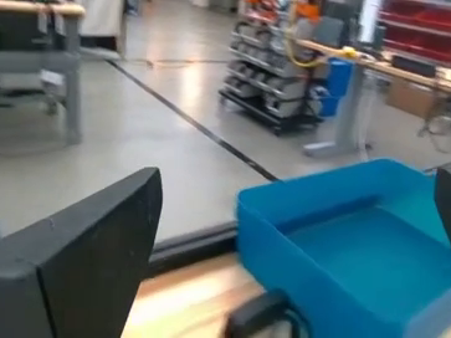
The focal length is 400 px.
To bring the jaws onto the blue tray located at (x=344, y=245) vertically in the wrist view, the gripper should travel 8.9 inches down.
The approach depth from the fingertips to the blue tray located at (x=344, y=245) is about 10.7 inches.
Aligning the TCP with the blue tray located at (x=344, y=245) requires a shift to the right.
